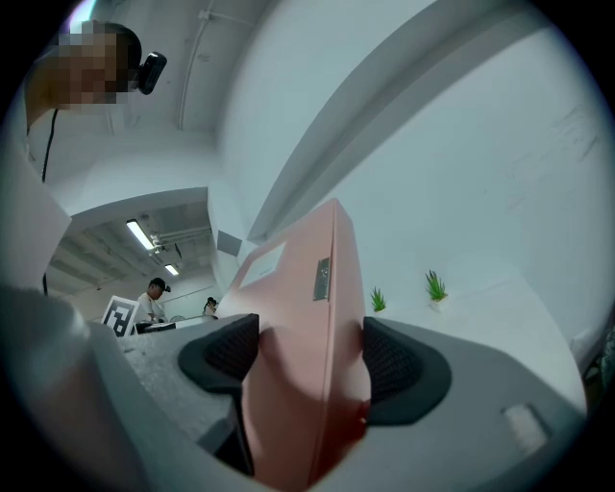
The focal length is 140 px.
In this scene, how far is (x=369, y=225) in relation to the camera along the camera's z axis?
0.532 meters

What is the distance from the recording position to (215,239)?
126.9 centimetres

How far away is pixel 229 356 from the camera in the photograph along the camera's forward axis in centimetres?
5.7

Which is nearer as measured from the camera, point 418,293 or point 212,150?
point 418,293

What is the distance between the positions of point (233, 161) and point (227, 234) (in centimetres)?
61.0

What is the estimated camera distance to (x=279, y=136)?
0.547m

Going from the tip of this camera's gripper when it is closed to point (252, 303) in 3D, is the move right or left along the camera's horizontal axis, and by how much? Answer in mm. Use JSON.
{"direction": "left", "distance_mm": 45}

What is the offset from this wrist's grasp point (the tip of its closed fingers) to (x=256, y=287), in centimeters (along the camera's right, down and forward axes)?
(-4.4, -1.1, 2.9)

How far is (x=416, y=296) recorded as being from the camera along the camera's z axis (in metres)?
0.434

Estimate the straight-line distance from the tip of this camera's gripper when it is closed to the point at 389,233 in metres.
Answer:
0.486

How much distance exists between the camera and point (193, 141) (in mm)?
1248

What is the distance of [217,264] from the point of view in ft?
11.883

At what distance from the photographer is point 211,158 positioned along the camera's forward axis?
132.3 centimetres

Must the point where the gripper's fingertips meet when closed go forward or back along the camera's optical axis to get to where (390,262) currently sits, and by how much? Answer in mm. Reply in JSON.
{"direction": "forward", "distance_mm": 388}

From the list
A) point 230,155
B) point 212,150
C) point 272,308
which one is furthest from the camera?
point 212,150

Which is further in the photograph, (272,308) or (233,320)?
(272,308)

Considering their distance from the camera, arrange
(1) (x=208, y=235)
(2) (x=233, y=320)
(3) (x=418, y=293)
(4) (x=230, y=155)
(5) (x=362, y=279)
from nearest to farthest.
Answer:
(2) (x=233, y=320)
(3) (x=418, y=293)
(5) (x=362, y=279)
(4) (x=230, y=155)
(1) (x=208, y=235)

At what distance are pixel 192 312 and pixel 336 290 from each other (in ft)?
21.973

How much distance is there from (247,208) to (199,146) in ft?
4.198

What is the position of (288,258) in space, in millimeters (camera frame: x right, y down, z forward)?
(-18, 13, 134)

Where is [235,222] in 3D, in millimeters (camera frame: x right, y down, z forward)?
(-598, -186, 1120)

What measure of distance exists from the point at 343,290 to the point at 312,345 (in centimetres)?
4.0

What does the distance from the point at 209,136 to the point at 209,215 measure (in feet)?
3.670

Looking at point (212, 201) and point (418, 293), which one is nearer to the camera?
point (418, 293)

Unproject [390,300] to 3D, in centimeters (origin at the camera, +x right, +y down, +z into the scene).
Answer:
(32.7, 22.0, 51.2)

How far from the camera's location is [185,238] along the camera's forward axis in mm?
2945

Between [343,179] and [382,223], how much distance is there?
24.7 cm
